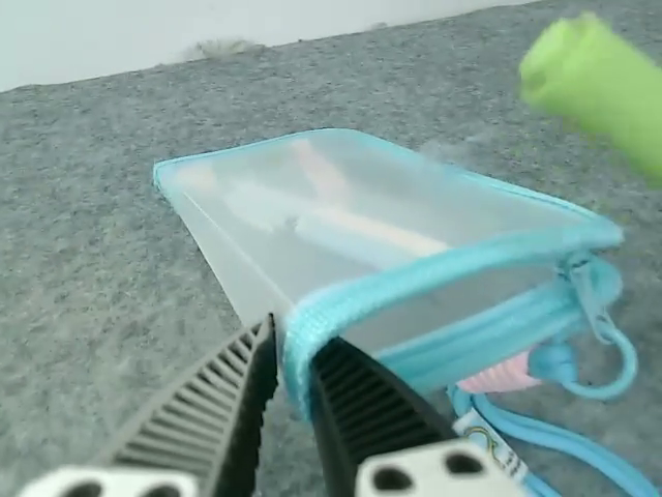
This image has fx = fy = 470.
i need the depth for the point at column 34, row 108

36.2 cm

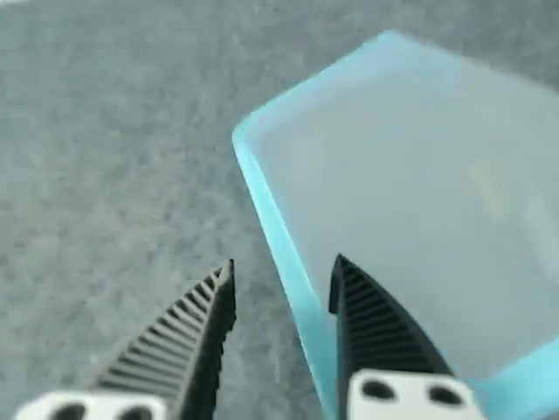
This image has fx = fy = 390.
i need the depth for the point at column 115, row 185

25.7 cm

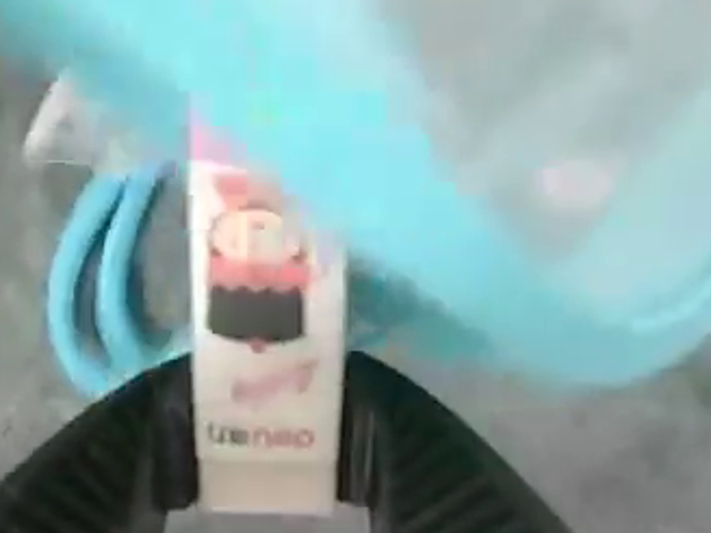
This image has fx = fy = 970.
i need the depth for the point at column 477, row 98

18.2 cm

